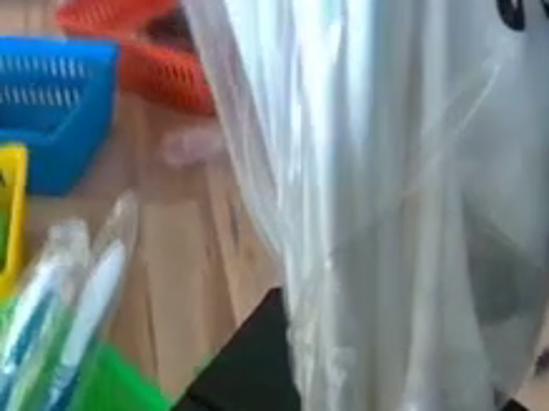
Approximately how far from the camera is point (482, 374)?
0.235 feet

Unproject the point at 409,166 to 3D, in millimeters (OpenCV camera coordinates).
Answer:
(12, -3, 73)

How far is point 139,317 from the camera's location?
430mm

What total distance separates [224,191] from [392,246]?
435mm

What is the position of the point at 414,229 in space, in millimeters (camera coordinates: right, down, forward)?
(12, 2, 72)

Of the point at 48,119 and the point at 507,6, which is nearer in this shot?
the point at 507,6

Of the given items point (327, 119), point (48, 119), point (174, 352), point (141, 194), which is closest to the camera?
point (327, 119)

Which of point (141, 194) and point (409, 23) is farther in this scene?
point (141, 194)

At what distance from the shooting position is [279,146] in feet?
0.252

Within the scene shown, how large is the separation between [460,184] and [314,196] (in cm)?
1.3

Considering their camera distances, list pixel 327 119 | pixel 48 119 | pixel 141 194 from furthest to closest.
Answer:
1. pixel 48 119
2. pixel 141 194
3. pixel 327 119

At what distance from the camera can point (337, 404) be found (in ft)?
0.233

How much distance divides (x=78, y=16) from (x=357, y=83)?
1.814ft

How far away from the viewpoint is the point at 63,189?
19.84 inches

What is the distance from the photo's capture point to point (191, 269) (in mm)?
454

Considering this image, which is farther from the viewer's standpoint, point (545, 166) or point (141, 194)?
point (141, 194)

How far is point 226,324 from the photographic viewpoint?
0.423m

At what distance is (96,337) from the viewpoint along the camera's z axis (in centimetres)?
34.3

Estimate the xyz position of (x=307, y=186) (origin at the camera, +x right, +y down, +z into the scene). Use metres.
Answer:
(0.003, -0.002, 0.074)

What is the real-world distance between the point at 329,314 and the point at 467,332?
0.012 meters

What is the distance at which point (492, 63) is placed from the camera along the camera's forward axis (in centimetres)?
7.6

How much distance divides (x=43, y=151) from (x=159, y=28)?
0.592 ft
